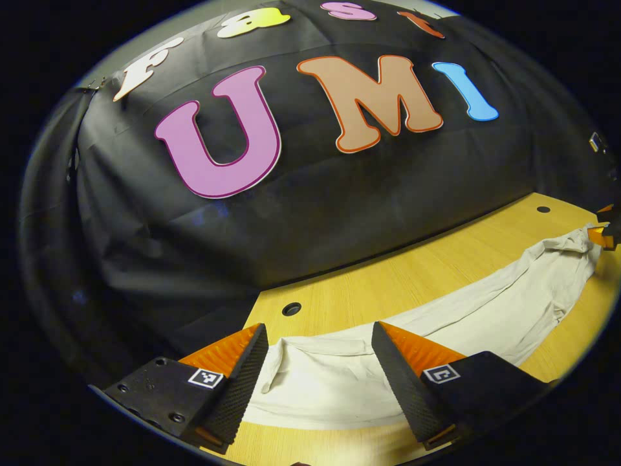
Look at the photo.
Prompt: Please estimate how far the wooden table at (423, 272) lies from the spot at pixel (418, 222). Report lengths in cm. Roughly is fine. Spell it out.
Response: Sixteen centimetres.

Prompt: Checking: how far is the wooden table at (423, 272) from my camera right now in cm? Roughly is fine. Spell it out.
Response: Forty-one centimetres.

Prompt: Who's closer to the camera, the spot at pixel (232, 352) or the spot at pixel (183, 212)?
Response: The spot at pixel (232, 352).

Prompt: The spot at pixel (418, 222) is further than the spot at pixel (173, 184) by how much in cm? Roughly is fine. Spell it out.
Response: Ten centimetres.

Prompt: is the spot at pixel (153, 165) further away than 20 centimetres from cam
Response: Yes.

Prompt: does the spot at pixel (486, 183) exceed 100 centimetres in distance from the camera
Response: No.

